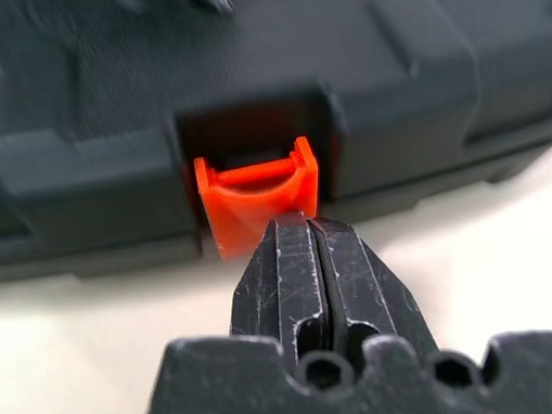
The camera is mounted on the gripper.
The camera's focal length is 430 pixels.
Tell me how far it is between the orange latch at (257, 190) and the point at (35, 68). Answer in centimetres.
~6.0 centimeters
What is the depth value of the orange latch at (257, 190)? Answer in centimetres.
~9.5 centimeters
I want to know how far the point at (284, 296) is from the camera. Answer in centimetres.
~6.4 centimeters
